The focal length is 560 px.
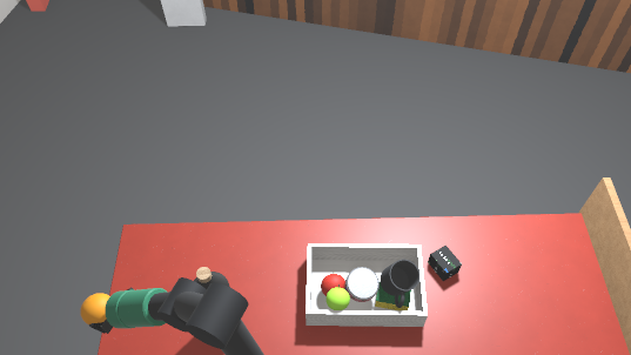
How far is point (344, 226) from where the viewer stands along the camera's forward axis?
1607 millimetres

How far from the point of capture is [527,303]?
145.9 cm

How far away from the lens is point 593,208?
1.552 metres

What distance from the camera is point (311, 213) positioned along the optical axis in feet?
8.979

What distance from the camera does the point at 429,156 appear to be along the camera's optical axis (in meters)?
2.938

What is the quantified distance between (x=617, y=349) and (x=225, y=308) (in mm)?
1075

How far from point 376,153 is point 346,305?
166.3 centimetres

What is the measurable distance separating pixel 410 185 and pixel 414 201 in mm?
100

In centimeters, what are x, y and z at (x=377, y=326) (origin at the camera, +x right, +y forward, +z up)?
(16.0, 142.5, -38.2)

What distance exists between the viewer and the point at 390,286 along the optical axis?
4.508ft

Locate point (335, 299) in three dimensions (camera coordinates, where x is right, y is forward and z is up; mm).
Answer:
(50, 1362, -298)

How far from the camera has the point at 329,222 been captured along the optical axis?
1615 millimetres

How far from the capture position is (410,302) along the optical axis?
1.461 metres

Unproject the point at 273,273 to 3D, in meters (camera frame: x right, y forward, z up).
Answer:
(-0.114, 1.520, -0.262)

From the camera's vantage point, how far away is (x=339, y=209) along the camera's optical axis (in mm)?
2747

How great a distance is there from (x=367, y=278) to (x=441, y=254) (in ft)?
0.732

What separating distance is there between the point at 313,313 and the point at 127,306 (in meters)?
0.475
